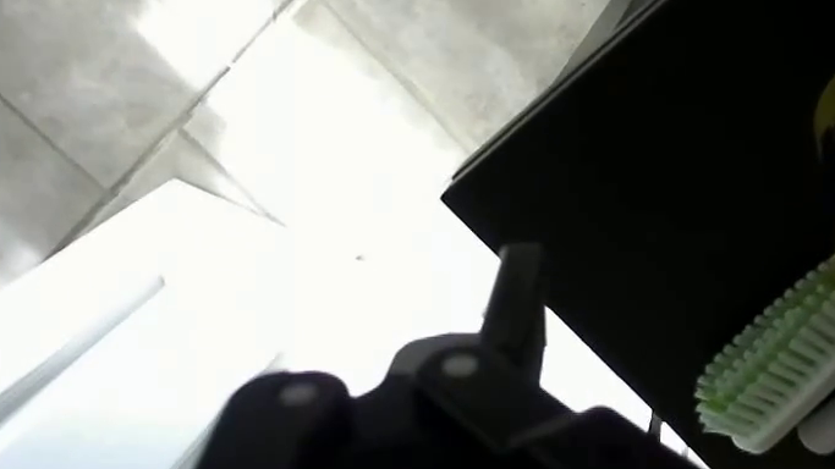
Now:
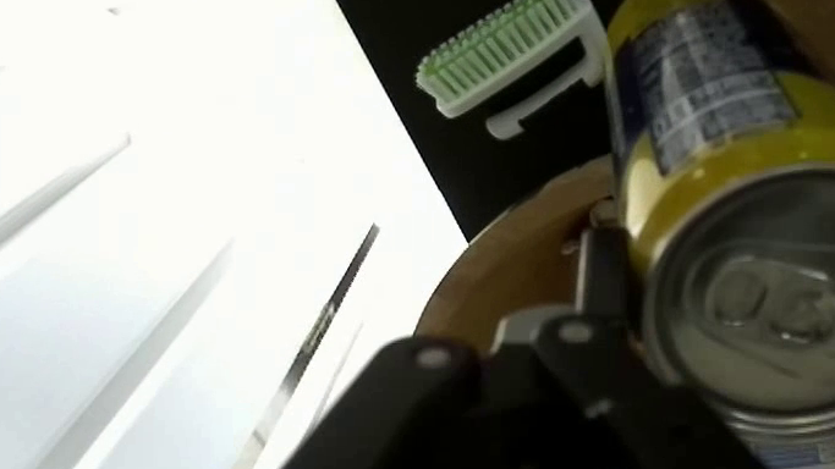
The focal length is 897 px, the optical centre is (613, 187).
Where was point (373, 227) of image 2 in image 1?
hidden
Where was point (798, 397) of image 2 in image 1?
moved
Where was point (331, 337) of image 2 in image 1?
out of view
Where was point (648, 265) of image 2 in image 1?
moved
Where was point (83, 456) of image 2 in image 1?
out of view
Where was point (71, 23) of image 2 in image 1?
[327, 285]
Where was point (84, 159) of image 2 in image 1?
hidden
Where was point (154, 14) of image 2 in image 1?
[396, 250]
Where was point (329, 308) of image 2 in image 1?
out of view
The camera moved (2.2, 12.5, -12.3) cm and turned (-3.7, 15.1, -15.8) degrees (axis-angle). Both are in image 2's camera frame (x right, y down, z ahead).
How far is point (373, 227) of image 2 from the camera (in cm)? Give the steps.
Same point in image 1: hidden, so can't triangulate
Estimated depth ≈ 138.7 cm
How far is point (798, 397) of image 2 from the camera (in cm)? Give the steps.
Same point in image 1: it moved, so can't triangulate
Estimated depth ≈ 15.5 cm
